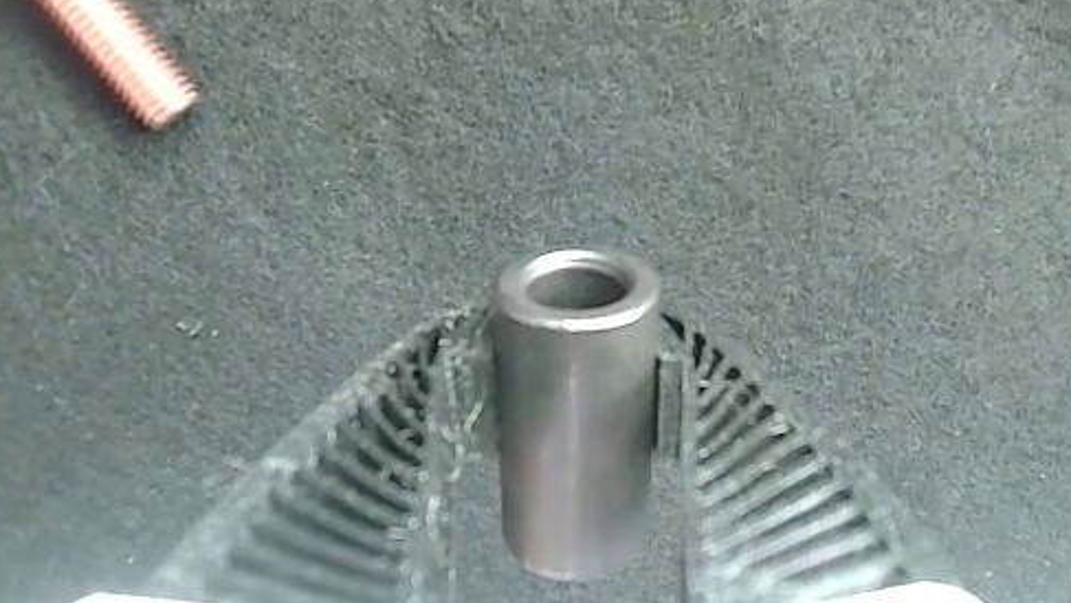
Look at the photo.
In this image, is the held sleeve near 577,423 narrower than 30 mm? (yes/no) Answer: Yes.
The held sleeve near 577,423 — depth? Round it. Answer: 12 cm.
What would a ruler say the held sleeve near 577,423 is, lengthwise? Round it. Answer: 4 cm.
